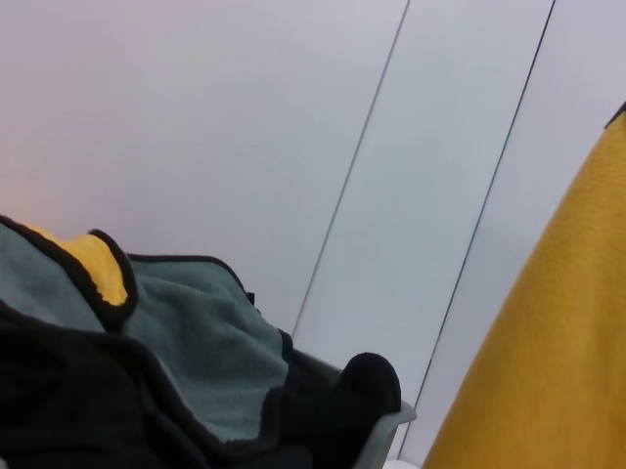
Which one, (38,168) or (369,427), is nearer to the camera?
(369,427)

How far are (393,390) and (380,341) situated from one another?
48.4cm

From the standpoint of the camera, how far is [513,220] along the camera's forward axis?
92.2 centimetres

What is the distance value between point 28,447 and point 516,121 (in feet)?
3.010

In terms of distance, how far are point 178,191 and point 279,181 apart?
0.391ft

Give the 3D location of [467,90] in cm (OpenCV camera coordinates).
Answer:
(21.7, -20.0, 81.2)

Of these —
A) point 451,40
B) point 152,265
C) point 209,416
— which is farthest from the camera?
point 451,40

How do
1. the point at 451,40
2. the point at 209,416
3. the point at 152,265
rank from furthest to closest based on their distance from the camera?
the point at 451,40 → the point at 152,265 → the point at 209,416

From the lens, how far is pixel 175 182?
19.78 inches

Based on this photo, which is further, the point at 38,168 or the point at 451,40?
the point at 451,40

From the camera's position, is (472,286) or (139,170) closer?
(139,170)

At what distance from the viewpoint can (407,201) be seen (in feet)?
2.534

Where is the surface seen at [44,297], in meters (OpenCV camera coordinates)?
(-0.130, 0.030, 0.299)

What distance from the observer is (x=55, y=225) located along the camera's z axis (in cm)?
43.5

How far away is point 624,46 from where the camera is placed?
901mm

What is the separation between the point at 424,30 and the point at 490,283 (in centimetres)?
40.8

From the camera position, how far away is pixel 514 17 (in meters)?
0.859

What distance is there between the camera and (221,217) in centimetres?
54.9

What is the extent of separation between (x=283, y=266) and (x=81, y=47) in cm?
29.5

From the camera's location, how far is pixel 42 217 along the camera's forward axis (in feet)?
1.405

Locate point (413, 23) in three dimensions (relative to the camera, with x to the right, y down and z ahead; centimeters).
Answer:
(12.2, -24.5, 68.6)

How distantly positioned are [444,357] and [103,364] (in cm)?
80.2

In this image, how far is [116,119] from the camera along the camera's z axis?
452mm
